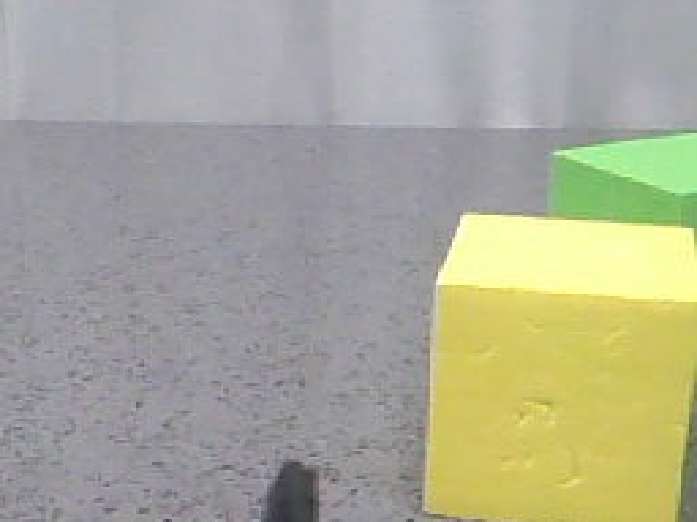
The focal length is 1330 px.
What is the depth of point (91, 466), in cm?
36.0
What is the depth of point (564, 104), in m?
0.749
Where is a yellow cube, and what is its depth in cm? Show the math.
Pixel: (567, 330)
Endpoints: (430, 365), (693, 385)
Span in the image = √((693 - 430)² + (385 - 365)²) = 264 px
Actual span ≈ 6.0 cm
Depth = focal length × actual span / span in the image = 1330 × 6.0 / 264 = 30.2 cm
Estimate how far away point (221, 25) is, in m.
0.747
